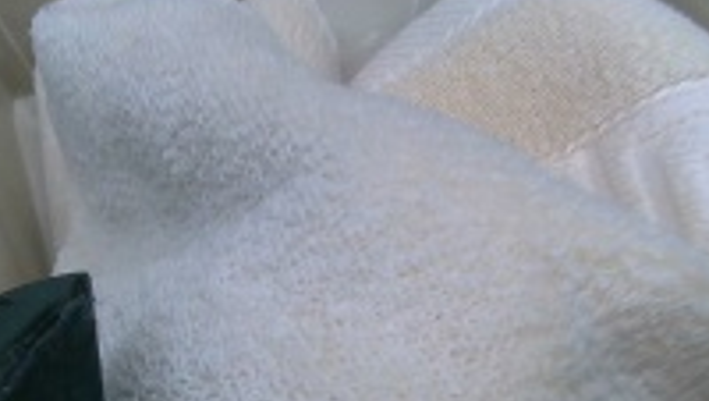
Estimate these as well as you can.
Given the spot at x=44, y=363 and the spot at x=459, y=239, return the one farther from the camera. Format: JSON
Answer: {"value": "spot at x=459, y=239"}
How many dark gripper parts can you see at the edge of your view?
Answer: One
What's the camera's distance to the towel @ x=388, y=285 in centimeters? Format: JSON
Answer: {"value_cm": 9.3}
What depth does the camera see the spot at x=253, y=292 at in centimeters? Format: JSON
Answer: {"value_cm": 9.6}
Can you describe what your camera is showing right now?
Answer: I see a close-up of pale, fluffy towelling that fills most of the view, with more light cloth behind it, including a beige band at the upper right. A dark piece, probably part of my gripper, shows at the lower left edge. The picture is rather blurry.
How far away does the spot at x=420, y=335 sit from the point where this was shot in centimeters? Format: JSON
Answer: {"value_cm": 8.9}
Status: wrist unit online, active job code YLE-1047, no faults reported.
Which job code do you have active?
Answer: My active job code is YLE-1047.
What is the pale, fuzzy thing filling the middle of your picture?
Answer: A towel
